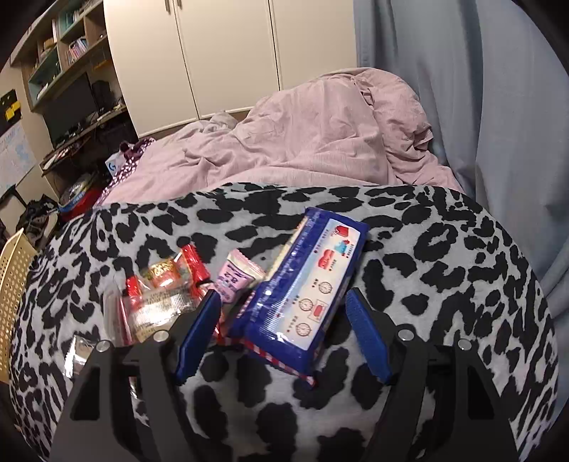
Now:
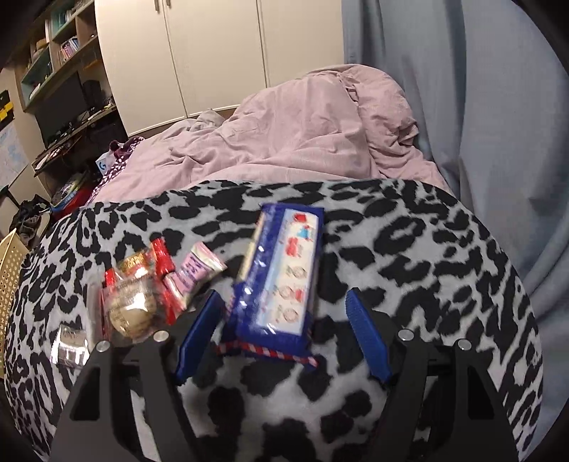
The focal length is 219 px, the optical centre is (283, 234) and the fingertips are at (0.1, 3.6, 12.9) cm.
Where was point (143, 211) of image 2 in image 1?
[167, 213]
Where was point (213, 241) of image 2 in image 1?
[251, 248]
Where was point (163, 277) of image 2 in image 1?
[196, 286]
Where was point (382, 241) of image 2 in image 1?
[421, 248]
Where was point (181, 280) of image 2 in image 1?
[220, 291]
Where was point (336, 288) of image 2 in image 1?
[378, 294]
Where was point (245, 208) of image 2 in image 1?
[283, 212]
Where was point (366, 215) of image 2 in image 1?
[405, 222]
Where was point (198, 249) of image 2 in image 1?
[234, 257]
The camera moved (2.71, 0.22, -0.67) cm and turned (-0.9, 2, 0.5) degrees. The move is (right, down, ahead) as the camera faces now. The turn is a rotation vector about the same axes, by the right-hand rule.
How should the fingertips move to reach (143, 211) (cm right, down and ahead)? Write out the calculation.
In image 1: (167, 213)
Lens distortion: too large to triangulate
Depth by eye ≈ 20.3 cm
Right of the camera ≈ -15.4 cm
Down from the camera ≈ -2.5 cm
Offset = (right, down, depth) − fingertips = (-15.4, -2.5, 20.3) − (0.1, 3.6, 12.9) = (-15.5, -6.1, 7.4) cm
Would closing now pinch that exact spot? no
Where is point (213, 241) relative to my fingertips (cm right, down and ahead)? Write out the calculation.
In image 1: (251, 248)
Lens distortion: too large to triangulate
Depth by eye ≈ 17.3 cm
Right of the camera ≈ -5.8 cm
Down from the camera ≈ 0.6 cm
Offset = (right, down, depth) − fingertips = (-5.8, 0.6, 17.3) − (0.1, 3.6, 12.9) = (-5.9, -3.0, 4.4) cm
Would closing now pinch that exact spot? no
